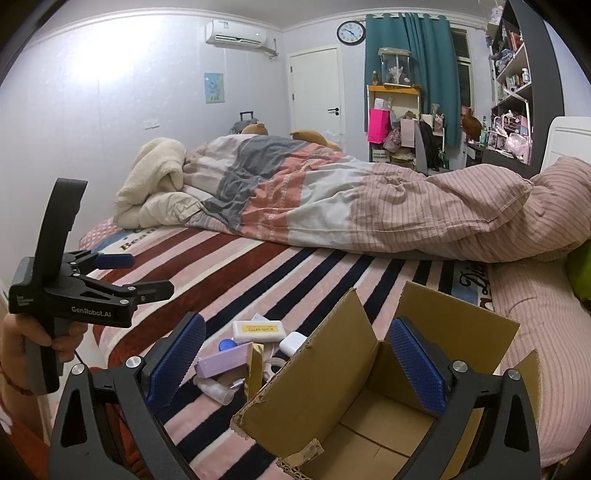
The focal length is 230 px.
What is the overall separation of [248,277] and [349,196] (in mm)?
298

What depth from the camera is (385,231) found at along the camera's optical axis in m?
0.453

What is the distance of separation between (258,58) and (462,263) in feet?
10.966

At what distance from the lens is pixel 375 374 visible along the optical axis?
0.767 ft

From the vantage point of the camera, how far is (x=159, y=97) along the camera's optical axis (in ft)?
5.207

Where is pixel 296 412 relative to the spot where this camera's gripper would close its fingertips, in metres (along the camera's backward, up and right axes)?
(-0.003, -0.076, 0.000)

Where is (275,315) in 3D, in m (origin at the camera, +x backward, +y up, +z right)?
(-0.386, -0.110, -0.034)

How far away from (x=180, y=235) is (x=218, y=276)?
272 millimetres

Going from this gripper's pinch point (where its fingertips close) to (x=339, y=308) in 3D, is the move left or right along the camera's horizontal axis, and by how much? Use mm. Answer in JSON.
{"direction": "right", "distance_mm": 34}

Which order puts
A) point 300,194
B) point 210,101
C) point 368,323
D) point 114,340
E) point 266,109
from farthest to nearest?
point 266,109, point 210,101, point 300,194, point 114,340, point 368,323

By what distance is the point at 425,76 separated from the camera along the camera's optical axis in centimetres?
164.4

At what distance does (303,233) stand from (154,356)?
0.498 m

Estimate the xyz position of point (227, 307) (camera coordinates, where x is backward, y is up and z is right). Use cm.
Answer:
(-40.4, -10.3, -12.7)

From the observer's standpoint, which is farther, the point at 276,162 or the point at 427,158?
the point at 427,158

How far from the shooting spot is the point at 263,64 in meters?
2.348

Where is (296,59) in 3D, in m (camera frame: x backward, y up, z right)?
(-2.482, 2.869, 0.018)

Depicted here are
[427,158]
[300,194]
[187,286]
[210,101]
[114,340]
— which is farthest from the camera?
[210,101]

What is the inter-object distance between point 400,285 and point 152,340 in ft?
1.609

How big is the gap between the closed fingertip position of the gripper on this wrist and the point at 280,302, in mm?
292

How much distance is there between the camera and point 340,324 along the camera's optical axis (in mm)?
175

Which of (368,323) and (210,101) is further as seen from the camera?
(210,101)

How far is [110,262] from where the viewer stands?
20.0 centimetres

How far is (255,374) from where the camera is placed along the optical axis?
0.264 meters

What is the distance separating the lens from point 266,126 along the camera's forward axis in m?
2.830

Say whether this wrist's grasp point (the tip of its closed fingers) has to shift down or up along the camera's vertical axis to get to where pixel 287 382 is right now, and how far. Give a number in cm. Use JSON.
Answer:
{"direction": "down", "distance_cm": 4.8}

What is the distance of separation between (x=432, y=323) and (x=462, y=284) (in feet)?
1.105

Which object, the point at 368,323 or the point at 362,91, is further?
the point at 362,91
